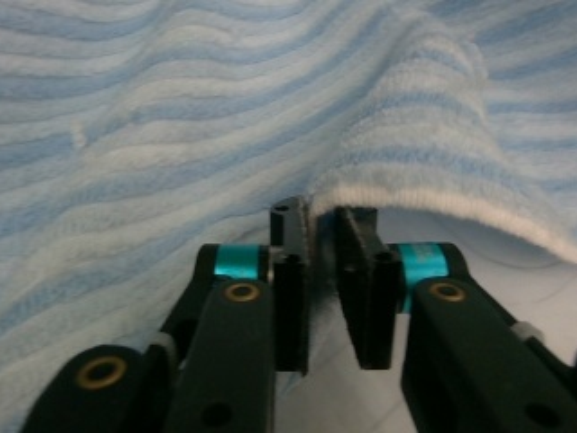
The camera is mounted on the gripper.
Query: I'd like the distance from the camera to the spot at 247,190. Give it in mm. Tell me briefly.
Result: Approximately 172 millimeters.
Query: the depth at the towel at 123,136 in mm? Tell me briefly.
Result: 176 millimeters.
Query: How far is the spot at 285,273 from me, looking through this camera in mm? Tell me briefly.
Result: I'd say 79 millimeters.
